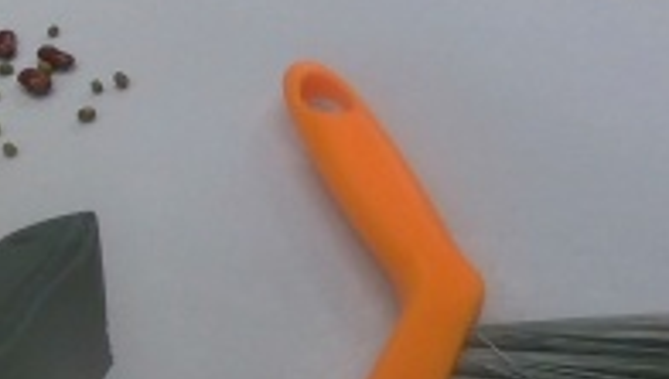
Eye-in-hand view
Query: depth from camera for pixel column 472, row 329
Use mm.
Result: 179 millimeters
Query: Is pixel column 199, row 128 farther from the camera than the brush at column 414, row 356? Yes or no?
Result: yes
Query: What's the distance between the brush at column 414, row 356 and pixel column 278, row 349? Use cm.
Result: 3.4 centimeters
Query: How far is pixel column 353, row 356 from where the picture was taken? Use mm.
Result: 177 millimeters
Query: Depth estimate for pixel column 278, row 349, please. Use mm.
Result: 178 millimeters
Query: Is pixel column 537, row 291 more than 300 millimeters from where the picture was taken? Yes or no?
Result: no
